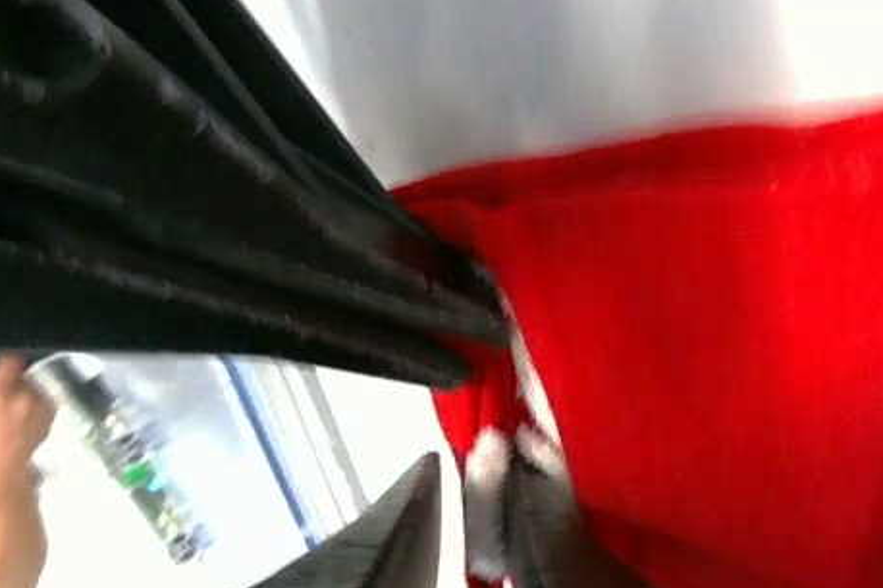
Is the bright red fabric sock at (818, 342) located on the left relative to the gripper in this image? (yes/no)
=> no
